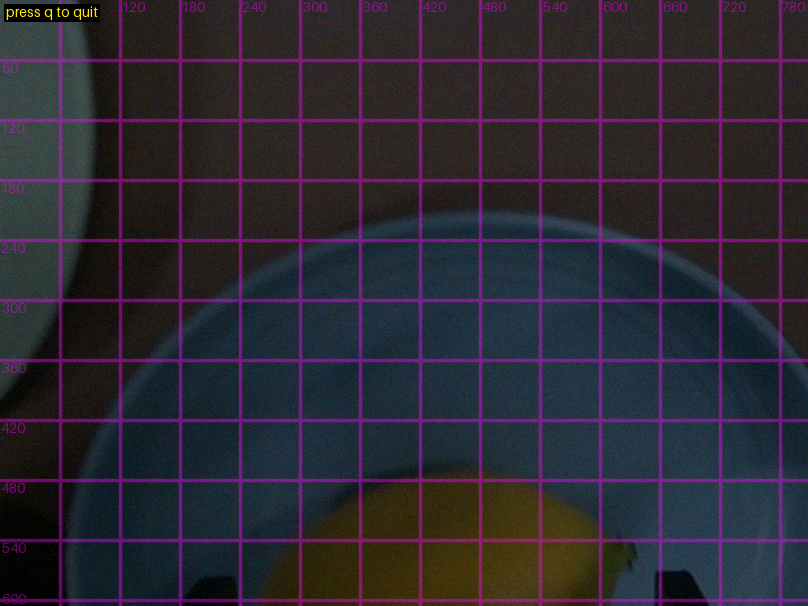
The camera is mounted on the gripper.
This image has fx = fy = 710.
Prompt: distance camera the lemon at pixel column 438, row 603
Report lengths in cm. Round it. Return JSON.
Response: {"value_cm": 16}

